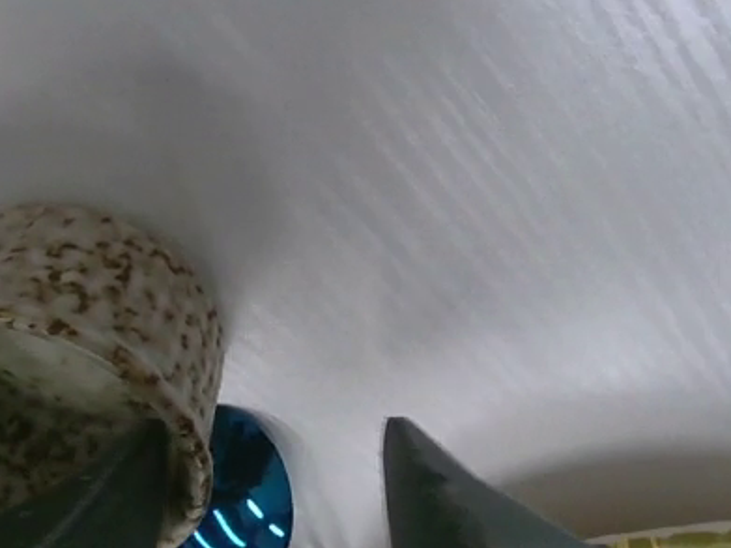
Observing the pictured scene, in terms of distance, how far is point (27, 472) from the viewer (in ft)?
0.50

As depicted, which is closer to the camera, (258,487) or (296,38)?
(296,38)

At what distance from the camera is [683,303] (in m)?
0.15

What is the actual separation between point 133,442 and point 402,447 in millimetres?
46

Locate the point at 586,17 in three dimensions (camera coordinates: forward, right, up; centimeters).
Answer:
(11.8, 3.3, 3.9)

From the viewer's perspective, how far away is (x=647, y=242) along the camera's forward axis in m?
0.14

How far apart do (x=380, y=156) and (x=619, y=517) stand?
11.8 centimetres

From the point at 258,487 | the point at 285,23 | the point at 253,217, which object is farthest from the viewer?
the point at 258,487

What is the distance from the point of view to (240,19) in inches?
4.64

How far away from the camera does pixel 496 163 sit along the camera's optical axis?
0.13m

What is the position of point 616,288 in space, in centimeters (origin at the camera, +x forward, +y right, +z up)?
(14.8, 4.8, -0.3)

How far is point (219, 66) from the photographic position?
122mm

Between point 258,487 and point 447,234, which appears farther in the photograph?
point 258,487

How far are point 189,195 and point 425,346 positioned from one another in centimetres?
5.8

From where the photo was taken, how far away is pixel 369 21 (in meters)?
0.12

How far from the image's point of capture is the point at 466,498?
100mm

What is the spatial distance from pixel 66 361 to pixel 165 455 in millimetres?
40

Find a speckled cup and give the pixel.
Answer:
[21,345]
